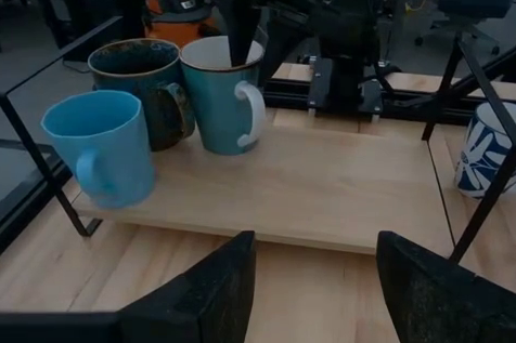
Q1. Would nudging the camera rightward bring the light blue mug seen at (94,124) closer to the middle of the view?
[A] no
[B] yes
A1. A

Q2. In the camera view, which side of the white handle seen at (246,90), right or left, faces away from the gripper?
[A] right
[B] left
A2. B

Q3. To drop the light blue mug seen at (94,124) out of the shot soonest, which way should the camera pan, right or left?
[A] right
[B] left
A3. A

